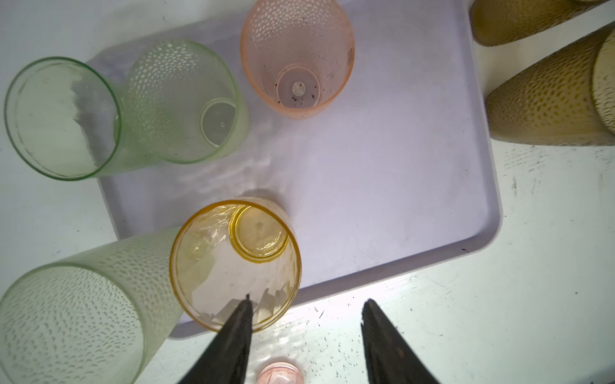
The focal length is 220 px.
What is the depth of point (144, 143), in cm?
14.3
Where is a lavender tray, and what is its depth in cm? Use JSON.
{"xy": [383, 199], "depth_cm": 22.7}
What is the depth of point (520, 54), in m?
0.221
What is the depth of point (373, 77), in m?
0.216
